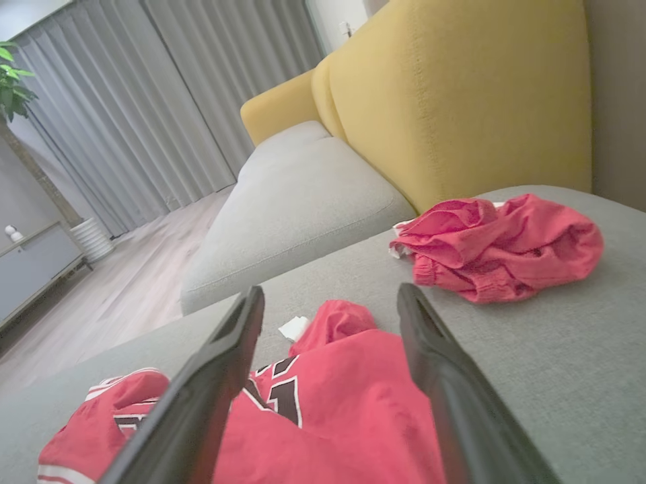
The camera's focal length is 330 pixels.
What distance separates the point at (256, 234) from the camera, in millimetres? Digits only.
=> 769
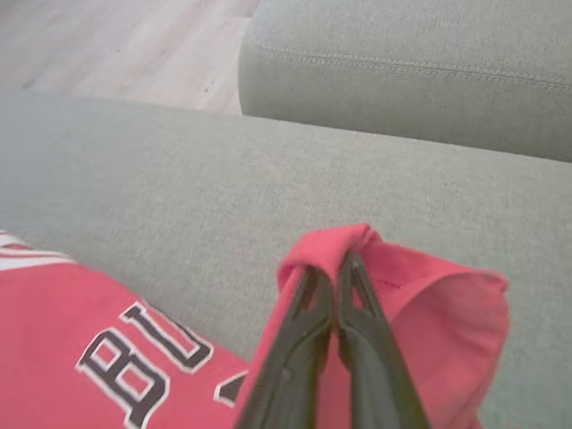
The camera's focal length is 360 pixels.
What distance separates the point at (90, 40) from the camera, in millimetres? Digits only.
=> 1390
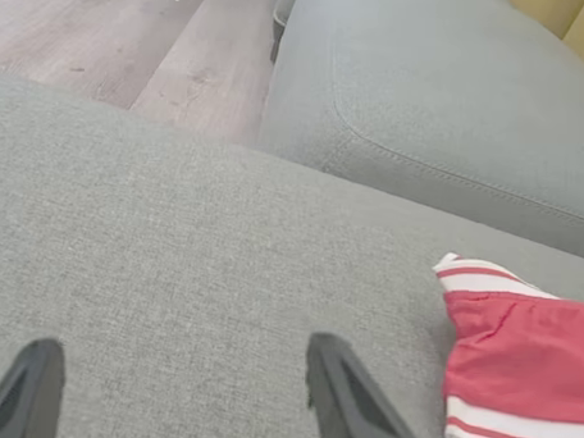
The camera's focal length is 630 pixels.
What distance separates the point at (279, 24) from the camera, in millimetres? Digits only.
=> 1826
